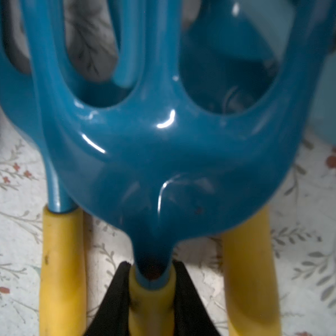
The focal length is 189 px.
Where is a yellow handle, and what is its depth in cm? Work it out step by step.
Pixel: (151, 305)
Edge pixels: (130, 298), (173, 299)
Apparent size = √((173 − 130)² + (299 − 298)²) = 43 px
True size ≈ 1.7 cm
Distance = focal length × true size ÷ apparent size = 189 × 1.7 ÷ 43 = 7.5 cm
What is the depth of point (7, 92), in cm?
7.8
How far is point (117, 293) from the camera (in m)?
0.071
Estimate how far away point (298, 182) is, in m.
0.089
